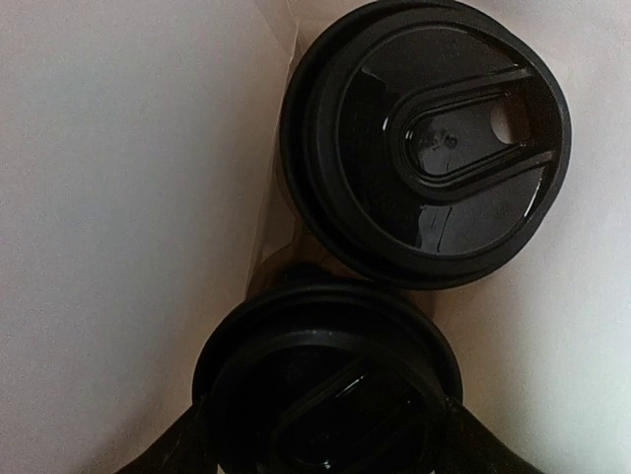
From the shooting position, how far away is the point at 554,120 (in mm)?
97

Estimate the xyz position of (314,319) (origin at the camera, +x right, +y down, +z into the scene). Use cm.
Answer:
(-0.2, 2.0, 8.5)

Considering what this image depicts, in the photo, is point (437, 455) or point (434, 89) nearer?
point (437, 455)

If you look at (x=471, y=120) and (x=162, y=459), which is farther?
(x=471, y=120)

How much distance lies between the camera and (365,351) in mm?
79

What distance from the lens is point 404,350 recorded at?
0.269 ft

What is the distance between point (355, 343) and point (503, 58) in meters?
0.106

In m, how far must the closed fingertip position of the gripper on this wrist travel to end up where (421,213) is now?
0.071

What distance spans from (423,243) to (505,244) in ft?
0.105

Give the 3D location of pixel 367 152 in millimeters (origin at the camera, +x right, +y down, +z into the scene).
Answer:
(14, -29, 102)

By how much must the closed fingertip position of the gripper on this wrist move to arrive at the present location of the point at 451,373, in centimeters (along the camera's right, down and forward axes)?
(4.0, -1.2, 0.2)

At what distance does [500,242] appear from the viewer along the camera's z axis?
0.106m

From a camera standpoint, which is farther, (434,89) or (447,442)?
(434,89)

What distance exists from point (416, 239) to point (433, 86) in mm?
51

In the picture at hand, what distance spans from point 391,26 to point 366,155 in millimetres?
46

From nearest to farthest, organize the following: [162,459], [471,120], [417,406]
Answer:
1. [162,459]
2. [417,406]
3. [471,120]

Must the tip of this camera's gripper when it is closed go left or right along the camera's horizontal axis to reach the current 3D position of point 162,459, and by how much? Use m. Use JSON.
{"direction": "left", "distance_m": 0.036}

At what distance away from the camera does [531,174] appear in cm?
10.3

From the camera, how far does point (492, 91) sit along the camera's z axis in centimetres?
9.7

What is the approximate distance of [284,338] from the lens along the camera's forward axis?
81mm

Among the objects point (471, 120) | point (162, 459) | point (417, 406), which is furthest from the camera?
point (471, 120)

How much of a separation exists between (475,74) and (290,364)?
4.30 inches

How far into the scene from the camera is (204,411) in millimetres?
79

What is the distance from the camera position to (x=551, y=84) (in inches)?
3.64

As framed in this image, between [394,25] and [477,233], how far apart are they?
0.248 feet

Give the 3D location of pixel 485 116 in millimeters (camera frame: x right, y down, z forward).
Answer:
(57, -44, 100)
